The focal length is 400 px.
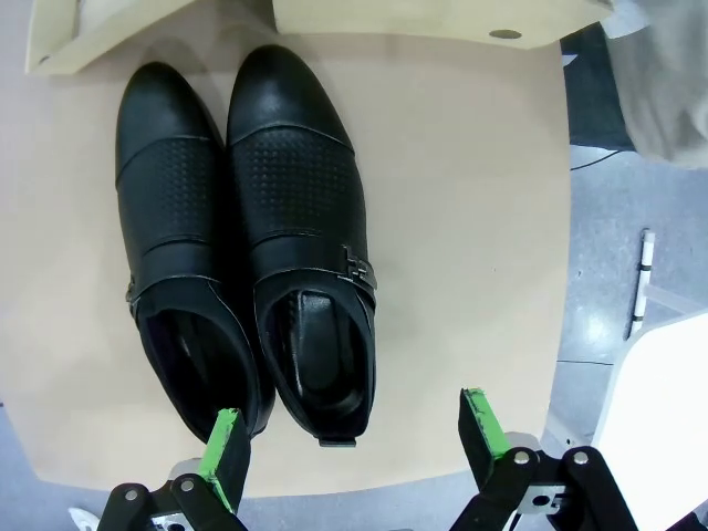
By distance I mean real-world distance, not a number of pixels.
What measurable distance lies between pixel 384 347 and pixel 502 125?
21.1 centimetres

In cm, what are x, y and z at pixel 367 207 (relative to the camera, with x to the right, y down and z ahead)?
(1.1, -5.4, 30.5)

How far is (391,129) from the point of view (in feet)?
0.956

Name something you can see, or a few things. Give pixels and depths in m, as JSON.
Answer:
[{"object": "shoes", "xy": [254, 243], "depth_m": 0.222}]

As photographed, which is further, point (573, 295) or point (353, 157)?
point (573, 295)

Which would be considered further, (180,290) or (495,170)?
(495,170)

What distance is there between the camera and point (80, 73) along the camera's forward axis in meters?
0.244

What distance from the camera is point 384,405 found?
34.9 centimetres

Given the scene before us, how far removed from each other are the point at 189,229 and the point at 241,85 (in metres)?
0.104

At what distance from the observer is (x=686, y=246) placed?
137.6 centimetres

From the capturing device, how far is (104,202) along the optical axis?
0.276 m

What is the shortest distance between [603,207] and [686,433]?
3.429ft

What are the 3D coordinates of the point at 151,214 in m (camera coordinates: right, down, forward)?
(-0.123, -0.039, 0.223)

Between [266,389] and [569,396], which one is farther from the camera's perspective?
[569,396]

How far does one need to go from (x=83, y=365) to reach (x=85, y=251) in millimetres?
107

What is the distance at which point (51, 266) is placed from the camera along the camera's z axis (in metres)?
0.280

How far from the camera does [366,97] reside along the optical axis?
283 mm

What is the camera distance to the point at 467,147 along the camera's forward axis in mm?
302
